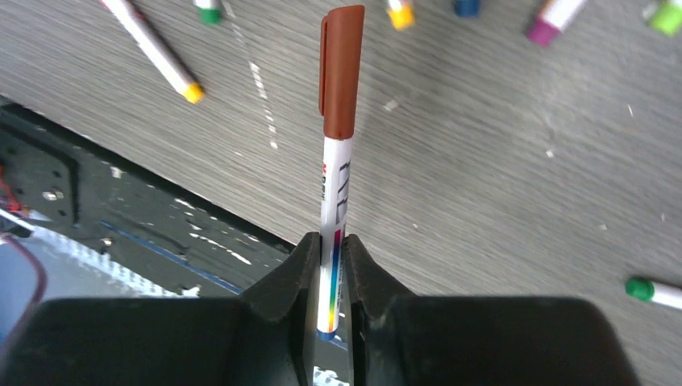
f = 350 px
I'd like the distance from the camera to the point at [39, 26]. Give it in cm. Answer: 21.2 centimeters.
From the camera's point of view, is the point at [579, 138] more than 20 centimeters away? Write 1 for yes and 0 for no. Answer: 0
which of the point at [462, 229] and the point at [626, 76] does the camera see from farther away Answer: The point at [462, 229].
